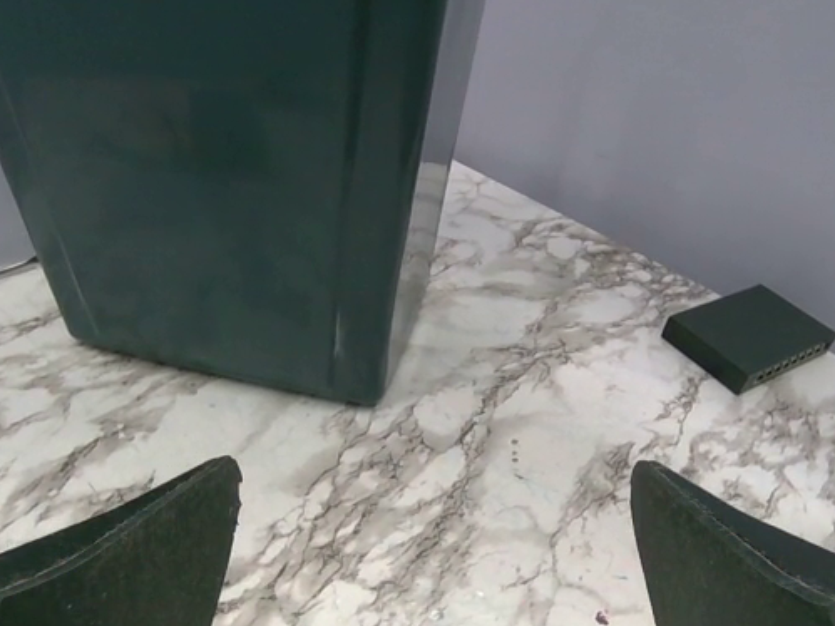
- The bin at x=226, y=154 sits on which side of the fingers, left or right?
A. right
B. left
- B.
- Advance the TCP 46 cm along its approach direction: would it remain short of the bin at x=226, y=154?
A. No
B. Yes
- A.
